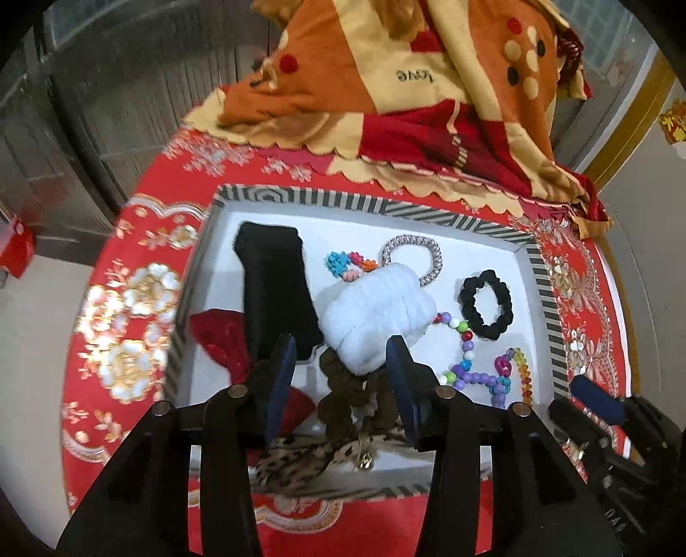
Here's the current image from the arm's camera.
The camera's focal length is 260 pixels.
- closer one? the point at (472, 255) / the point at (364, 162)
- the point at (472, 255)
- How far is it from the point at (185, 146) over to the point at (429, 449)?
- 390 millimeters
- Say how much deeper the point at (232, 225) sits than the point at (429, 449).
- 162 millimeters
